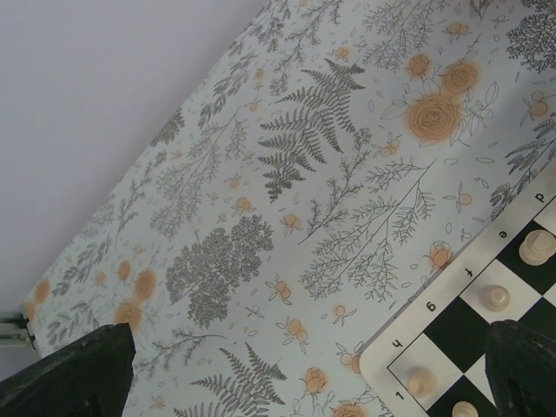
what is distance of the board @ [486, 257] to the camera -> It's roughly 262 mm from the lens.
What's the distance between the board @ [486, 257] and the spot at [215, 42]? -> About 377 mm.
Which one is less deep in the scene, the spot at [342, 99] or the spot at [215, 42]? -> It looks like the spot at [342, 99] is nearer.
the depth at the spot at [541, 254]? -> The camera is 212 mm from the spot at [541, 254].
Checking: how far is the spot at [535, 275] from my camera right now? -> Depth: 244 mm.
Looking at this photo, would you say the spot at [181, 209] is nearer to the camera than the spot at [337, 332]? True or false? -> False
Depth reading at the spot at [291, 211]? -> That's 351 mm.
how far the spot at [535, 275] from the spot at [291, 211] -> Close to 199 mm.
